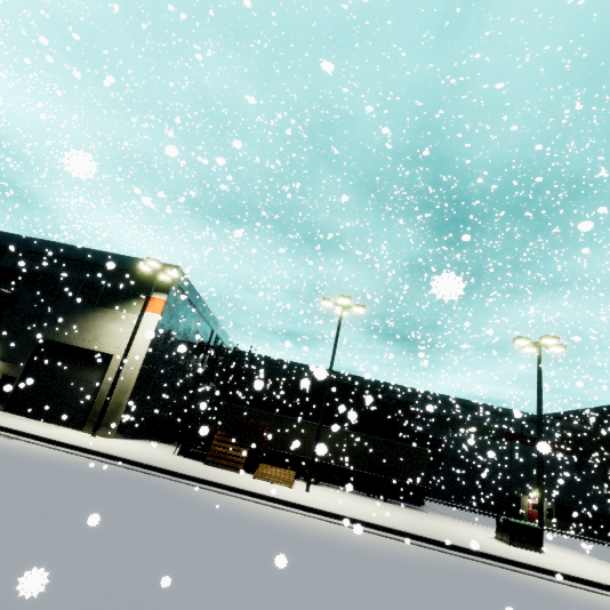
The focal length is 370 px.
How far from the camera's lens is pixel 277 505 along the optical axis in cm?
1298

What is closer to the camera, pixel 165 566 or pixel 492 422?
pixel 165 566

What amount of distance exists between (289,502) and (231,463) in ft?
19.8

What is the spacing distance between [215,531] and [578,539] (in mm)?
41563

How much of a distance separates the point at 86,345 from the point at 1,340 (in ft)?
17.8

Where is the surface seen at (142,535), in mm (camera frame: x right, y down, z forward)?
(-3069, 4347, 6770)

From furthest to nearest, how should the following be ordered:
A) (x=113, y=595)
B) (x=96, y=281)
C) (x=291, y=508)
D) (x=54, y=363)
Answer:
(x=96, y=281)
(x=54, y=363)
(x=291, y=508)
(x=113, y=595)

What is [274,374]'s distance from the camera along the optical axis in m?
43.4

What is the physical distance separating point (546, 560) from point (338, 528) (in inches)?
356

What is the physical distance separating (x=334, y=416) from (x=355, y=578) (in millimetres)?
24274

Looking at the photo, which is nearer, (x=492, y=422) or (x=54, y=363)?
(x=54, y=363)

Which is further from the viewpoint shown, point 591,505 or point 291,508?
point 591,505

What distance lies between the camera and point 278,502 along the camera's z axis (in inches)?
521

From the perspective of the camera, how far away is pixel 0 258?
24.2 m

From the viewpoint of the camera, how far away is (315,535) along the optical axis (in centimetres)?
1027

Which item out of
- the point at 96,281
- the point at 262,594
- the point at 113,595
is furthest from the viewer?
the point at 96,281

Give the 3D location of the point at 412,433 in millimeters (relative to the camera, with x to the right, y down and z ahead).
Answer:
(8942, 10799, 30699)

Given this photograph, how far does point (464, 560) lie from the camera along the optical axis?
39.3 ft

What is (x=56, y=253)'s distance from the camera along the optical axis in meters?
24.1

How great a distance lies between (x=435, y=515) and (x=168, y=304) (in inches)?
811

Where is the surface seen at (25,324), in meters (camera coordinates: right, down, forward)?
(-17.65, 1.33, 22.54)

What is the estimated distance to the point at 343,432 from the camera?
86.6 ft

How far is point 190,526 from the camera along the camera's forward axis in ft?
26.7
